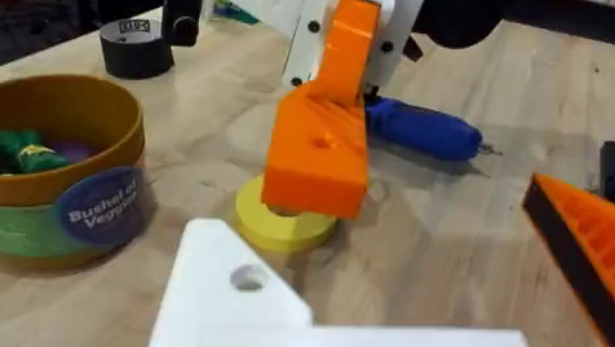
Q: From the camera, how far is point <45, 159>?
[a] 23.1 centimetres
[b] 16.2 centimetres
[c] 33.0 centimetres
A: c
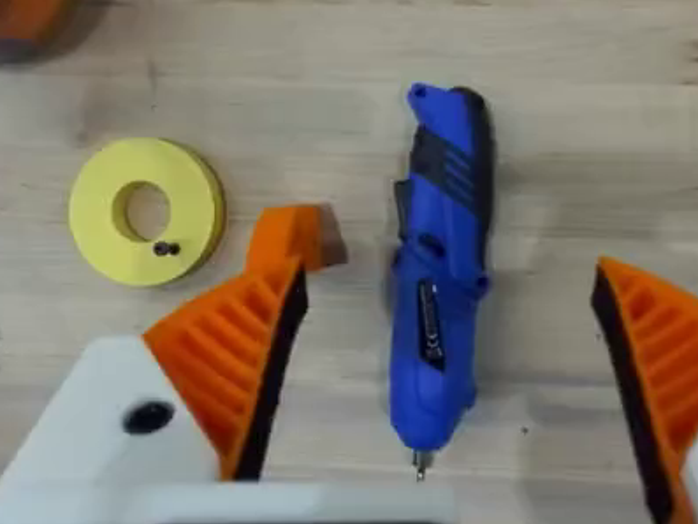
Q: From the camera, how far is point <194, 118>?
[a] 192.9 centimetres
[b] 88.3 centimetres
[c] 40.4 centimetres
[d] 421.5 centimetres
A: c
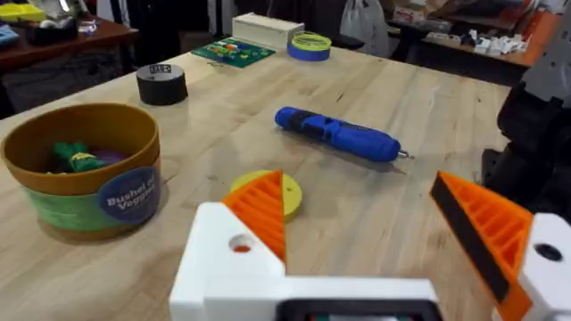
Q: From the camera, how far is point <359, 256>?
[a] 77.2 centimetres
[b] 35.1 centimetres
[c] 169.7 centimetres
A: b
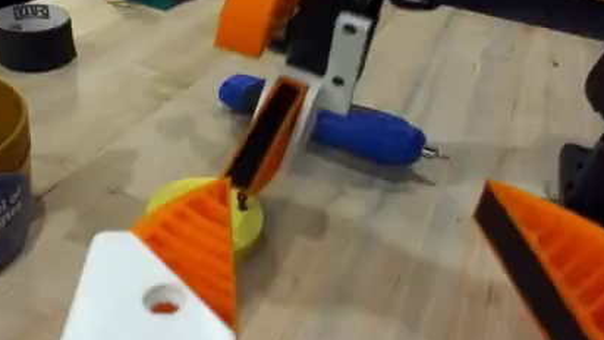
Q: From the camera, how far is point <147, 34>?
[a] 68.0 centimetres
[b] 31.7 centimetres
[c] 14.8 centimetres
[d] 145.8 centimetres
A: a
